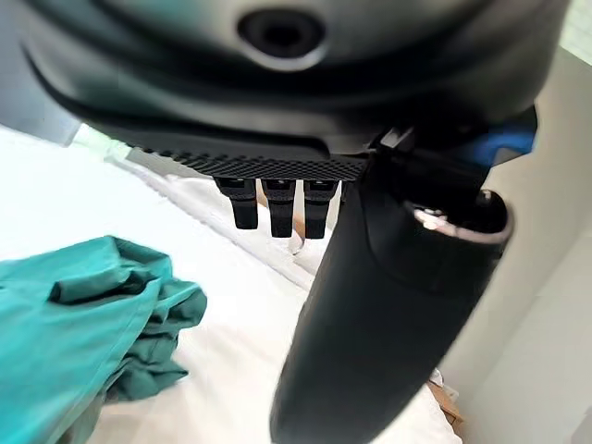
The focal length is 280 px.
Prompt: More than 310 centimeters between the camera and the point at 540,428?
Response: No

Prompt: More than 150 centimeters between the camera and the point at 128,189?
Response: No

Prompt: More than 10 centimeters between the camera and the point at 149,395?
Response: Yes

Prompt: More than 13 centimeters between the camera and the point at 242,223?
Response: Yes

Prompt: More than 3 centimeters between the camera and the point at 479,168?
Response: Yes

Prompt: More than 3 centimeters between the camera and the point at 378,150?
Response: Yes

